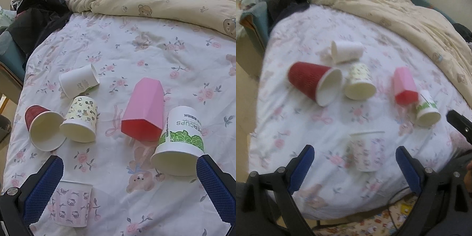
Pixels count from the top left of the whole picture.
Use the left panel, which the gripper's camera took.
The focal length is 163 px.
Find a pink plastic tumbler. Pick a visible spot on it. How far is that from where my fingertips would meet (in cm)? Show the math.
Where the fingertips would meet: at (131, 155), depth: about 12.9 cm
Pink plastic tumbler: at (144, 110), depth: about 23.4 cm
Ahead = object depth - fingertip depth = 23.4 - 12.9 = 10.5 cm
Right of the fingertips: about 2.0 cm
Down from the fingertips: about -3.6 cm
Distance = sqrt(ahead^2 + right^2 + down^2) = sqrt(10.5^2 + 2.0^2 + (-3.6)^2) = 11.3 cm
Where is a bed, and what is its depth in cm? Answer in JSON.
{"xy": [188, 72], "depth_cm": 31.3}
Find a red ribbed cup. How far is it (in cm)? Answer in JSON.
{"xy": [43, 128], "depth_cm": 30.4}
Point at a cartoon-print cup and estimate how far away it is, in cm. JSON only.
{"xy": [81, 121], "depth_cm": 27.0}
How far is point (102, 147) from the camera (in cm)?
29.4
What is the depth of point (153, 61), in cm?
37.2
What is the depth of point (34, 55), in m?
0.610
